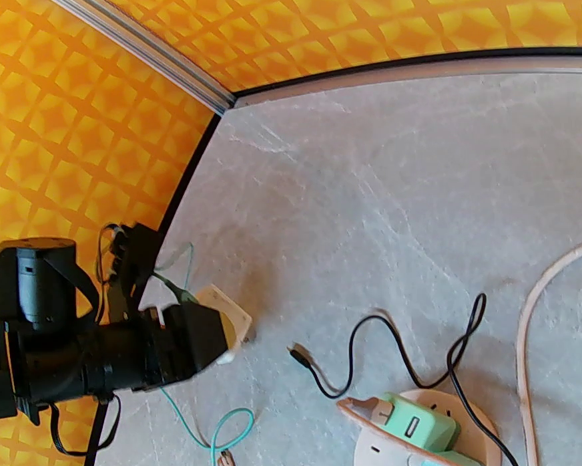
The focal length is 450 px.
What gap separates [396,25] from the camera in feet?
1.449

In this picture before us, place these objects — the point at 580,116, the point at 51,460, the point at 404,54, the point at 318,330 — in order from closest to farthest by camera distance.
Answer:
1. the point at 580,116
2. the point at 318,330
3. the point at 404,54
4. the point at 51,460

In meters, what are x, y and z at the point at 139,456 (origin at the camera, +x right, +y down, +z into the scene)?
(-0.210, 0.285, 0.511)

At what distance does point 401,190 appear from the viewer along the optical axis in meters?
0.398

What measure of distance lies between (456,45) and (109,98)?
0.503m

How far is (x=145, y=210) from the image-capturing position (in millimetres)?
700

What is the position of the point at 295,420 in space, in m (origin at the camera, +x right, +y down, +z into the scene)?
(0.002, 0.163, 0.371)

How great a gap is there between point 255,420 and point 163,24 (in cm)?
55.6

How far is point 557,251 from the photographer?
0.911 ft

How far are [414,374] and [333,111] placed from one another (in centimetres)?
32.6

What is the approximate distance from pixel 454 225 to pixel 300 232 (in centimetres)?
16.9

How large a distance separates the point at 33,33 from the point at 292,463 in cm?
66.6

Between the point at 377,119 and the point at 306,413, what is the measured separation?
0.994ft

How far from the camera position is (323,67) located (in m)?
0.575

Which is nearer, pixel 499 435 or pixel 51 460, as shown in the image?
pixel 499 435

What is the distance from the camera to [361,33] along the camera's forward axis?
0.479 metres

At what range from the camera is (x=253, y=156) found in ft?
1.942

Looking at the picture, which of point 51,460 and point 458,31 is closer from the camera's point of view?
point 458,31

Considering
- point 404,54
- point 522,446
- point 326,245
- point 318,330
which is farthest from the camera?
point 404,54

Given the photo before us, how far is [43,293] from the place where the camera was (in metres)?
0.267

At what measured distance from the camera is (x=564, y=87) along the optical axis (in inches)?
12.73

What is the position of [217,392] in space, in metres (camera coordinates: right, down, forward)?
(-0.081, 0.166, 0.453)
